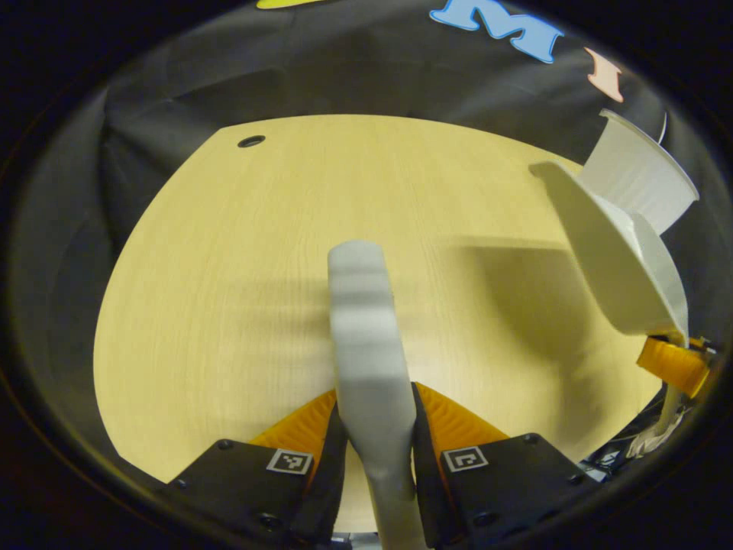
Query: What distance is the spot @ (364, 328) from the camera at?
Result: 11.9 cm
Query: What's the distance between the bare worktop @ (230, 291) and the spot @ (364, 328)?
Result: 15.0 cm
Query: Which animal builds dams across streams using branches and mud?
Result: The beaver
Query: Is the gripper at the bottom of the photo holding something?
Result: Yes, it is holding an object between its fingers.
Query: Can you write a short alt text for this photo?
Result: A robot gripper holds a pale object over a wooden table, with a scoop-shaped item and a white container at the right.
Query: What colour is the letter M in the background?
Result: The letter M is blue.
